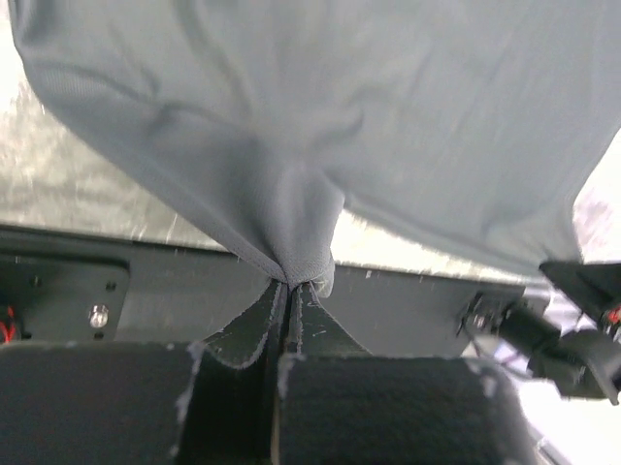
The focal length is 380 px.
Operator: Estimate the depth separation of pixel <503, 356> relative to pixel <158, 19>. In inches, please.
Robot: 14.7
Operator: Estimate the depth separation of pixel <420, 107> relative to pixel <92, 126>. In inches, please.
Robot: 4.0
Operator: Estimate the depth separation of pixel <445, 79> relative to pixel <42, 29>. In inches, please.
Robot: 4.9
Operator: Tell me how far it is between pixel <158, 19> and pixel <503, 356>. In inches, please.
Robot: 23.6
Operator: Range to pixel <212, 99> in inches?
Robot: 8.9
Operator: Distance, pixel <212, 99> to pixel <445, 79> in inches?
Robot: 7.4
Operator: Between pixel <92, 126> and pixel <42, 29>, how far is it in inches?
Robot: 1.8
